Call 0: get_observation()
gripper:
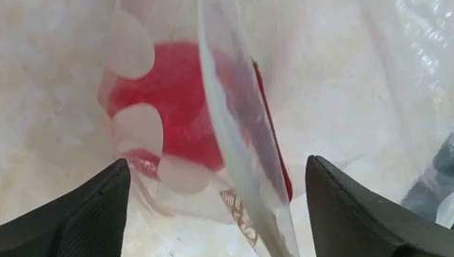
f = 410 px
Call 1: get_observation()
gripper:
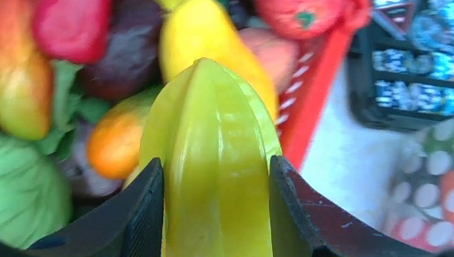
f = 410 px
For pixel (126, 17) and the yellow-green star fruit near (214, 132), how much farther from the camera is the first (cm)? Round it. 14 cm.
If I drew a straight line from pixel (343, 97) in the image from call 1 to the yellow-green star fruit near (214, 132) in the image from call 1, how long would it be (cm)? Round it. 46 cm.
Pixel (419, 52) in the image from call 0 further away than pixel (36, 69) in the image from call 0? Yes.
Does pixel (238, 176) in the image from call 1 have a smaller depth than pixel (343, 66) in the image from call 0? Yes.
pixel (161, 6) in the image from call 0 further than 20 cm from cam Yes.
